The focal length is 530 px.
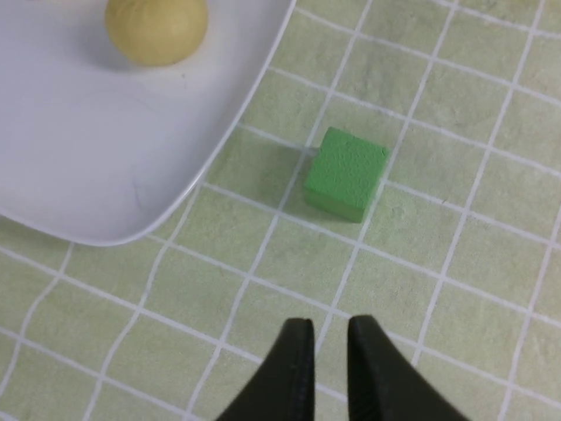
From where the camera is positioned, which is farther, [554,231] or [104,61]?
[104,61]

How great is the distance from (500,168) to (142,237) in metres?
0.208

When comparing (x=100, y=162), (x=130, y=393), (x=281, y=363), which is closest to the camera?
(x=281, y=363)

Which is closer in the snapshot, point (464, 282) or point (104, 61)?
point (464, 282)

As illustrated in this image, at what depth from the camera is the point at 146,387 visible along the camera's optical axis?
28.2cm

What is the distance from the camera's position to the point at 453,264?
0.948 feet

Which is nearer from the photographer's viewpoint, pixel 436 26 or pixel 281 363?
pixel 281 363

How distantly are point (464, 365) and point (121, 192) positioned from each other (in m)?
0.209

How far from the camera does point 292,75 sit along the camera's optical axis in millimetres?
325

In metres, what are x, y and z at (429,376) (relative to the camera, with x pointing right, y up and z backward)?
(0.078, -0.087, -0.274)

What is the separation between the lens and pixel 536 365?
0.272 metres

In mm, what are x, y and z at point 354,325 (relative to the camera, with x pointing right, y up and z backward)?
(15, -24, -109)

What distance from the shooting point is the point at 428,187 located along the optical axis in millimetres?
301

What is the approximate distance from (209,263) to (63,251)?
0.082 m

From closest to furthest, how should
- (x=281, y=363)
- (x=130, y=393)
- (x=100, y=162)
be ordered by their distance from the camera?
(x=281, y=363), (x=130, y=393), (x=100, y=162)

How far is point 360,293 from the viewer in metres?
0.288

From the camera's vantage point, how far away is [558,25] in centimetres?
32.2

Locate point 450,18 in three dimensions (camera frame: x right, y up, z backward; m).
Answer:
(0.106, 0.119, -0.328)

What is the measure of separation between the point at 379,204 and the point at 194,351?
5.14 inches

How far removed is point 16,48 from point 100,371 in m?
0.201

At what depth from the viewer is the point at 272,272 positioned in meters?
0.294

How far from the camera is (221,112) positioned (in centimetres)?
30.8

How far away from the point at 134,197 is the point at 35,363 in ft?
0.336
